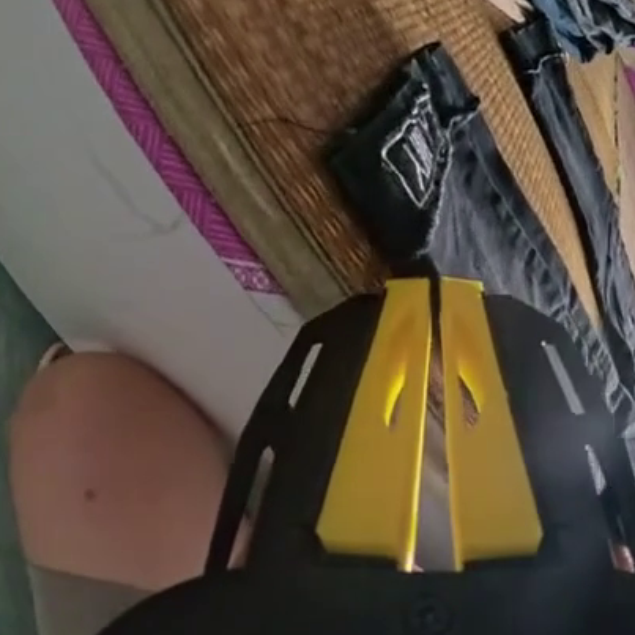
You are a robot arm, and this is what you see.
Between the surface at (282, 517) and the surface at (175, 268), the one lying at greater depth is the surface at (175, 268).
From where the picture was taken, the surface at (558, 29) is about 52 centimetres away.
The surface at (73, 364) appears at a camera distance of 46 centimetres.
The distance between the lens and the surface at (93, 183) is 26 centimetres.
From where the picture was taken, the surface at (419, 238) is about 22 centimetres away.
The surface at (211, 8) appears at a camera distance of 18 centimetres.
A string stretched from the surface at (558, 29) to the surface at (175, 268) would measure 65 centimetres.
